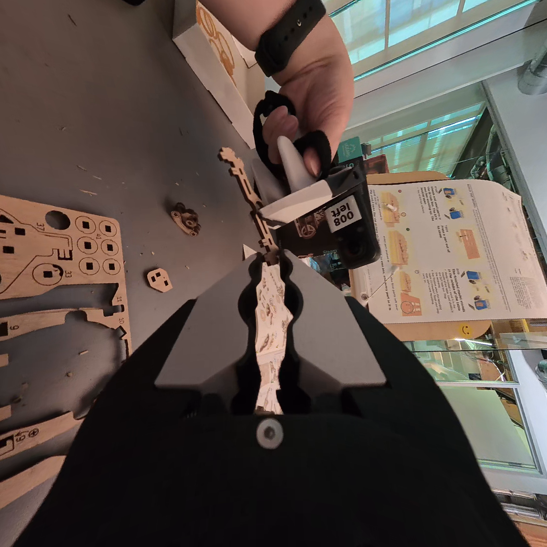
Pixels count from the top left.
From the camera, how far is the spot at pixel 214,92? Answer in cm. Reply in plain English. The distance from the camera to the spot at pixel 214,92 is 28.9 centimeters.
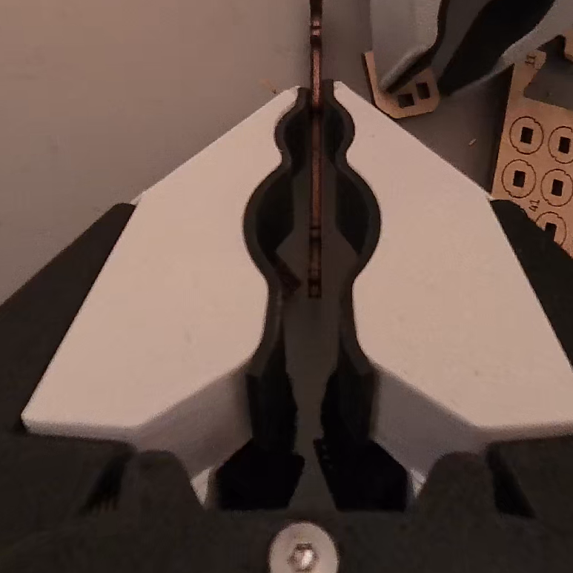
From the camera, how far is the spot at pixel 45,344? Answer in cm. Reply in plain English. The distance from the camera to the spot at pixel 45,344 is 7.9 centimeters.
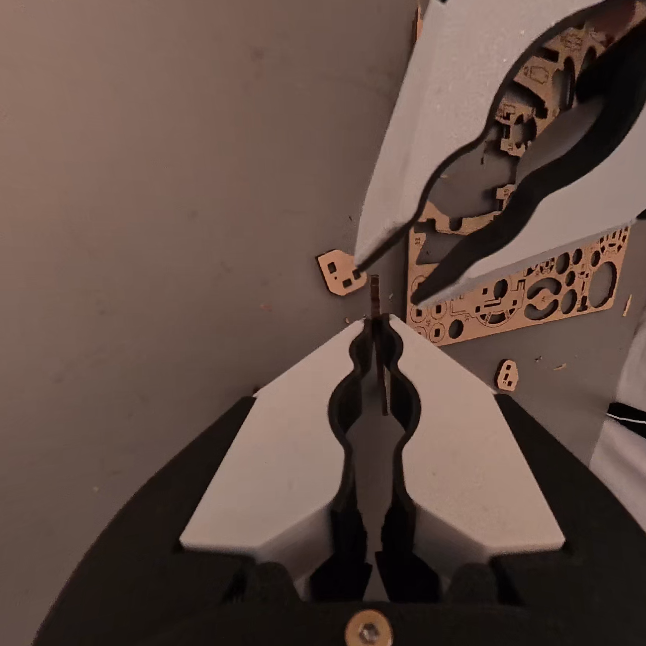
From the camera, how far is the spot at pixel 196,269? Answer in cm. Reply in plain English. The distance from the camera to the spot at pixel 196,269 is 15.0 centimeters.
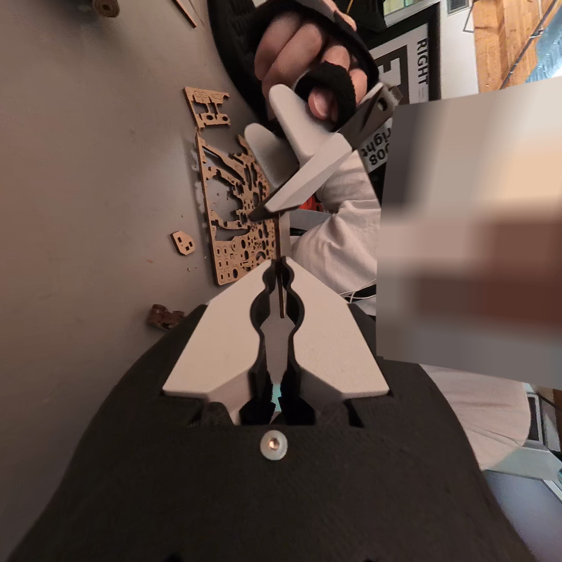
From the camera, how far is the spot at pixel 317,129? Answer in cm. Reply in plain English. The distance from the camera to the spot at pixel 317,129 is 14.6 centimeters.
